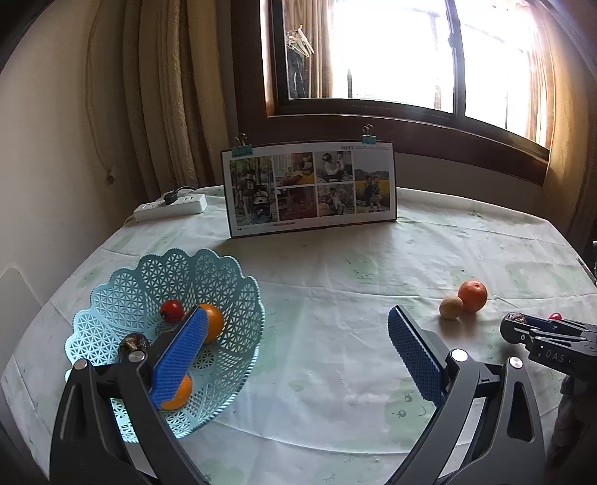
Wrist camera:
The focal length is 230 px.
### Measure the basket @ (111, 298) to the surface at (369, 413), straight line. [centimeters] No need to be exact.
29 centimeters

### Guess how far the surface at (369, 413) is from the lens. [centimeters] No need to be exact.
14 centimeters

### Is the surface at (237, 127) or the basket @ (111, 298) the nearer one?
The basket @ (111, 298)

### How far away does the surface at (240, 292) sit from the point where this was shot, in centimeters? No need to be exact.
21 centimeters

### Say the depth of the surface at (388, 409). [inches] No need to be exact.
5 inches

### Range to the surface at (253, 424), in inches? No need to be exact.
5 inches

